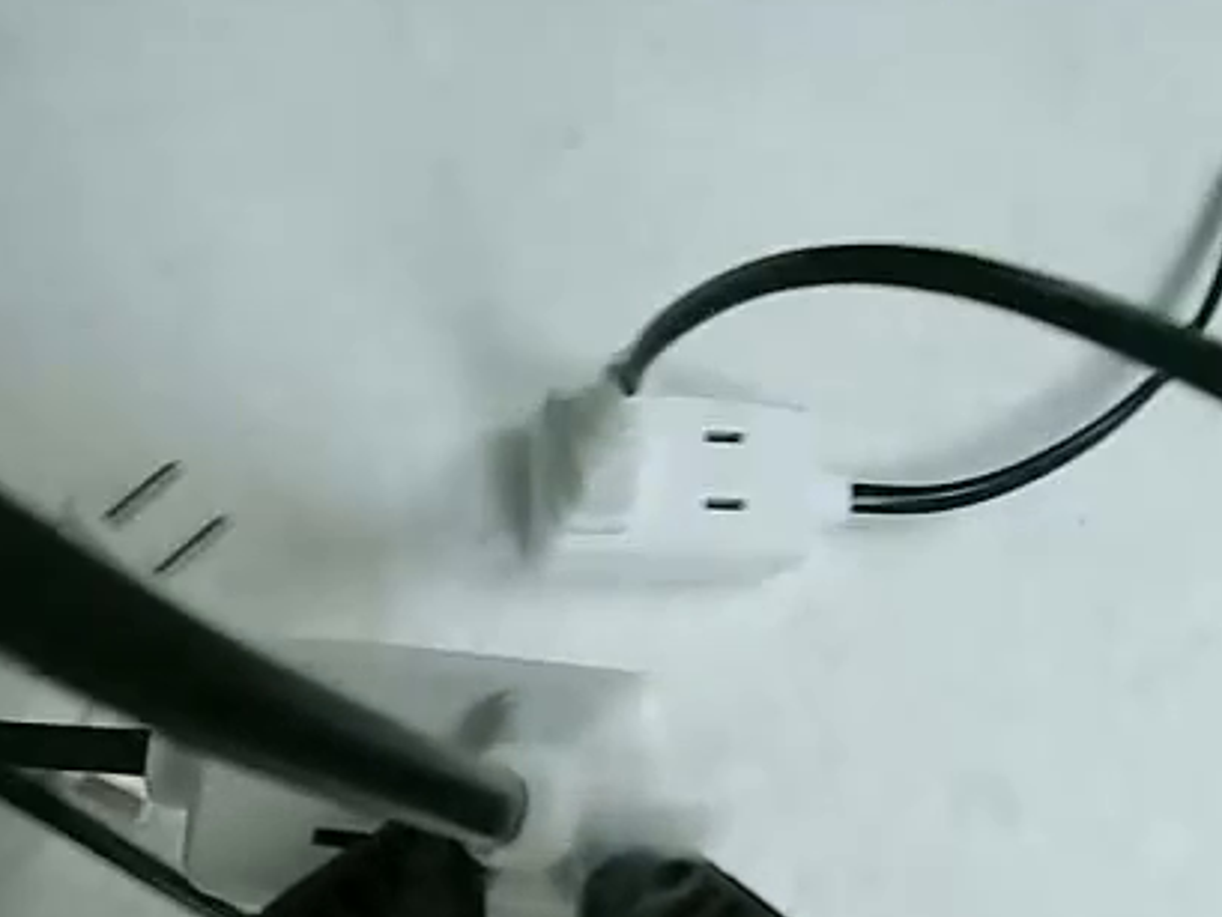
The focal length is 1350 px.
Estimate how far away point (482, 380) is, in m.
0.25
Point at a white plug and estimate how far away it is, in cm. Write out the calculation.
Location: (646, 488)
Edge pixels: (525, 478), (848, 493)
Size in pixels = √((848 − 525)² + (493 − 478)²) = 323 px
Actual size ≈ 5.8 cm
Distance from the camera = focal length × actual size ÷ size in pixels = 1350 × 5.8 ÷ 323 = 24.2 cm
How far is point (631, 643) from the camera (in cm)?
24.6
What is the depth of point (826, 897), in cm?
24.1
